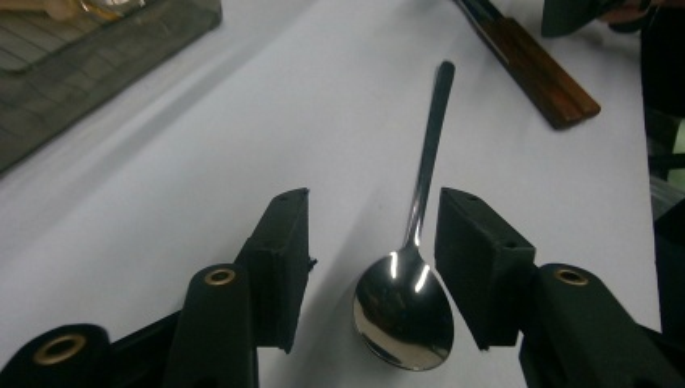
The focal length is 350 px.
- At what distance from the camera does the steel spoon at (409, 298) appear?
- Around 11.1cm.
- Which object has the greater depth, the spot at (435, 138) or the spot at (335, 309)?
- The spot at (435, 138).
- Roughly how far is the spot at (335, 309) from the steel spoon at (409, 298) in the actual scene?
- Around 3.2cm.
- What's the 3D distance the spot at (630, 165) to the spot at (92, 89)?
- Around 28.0cm.
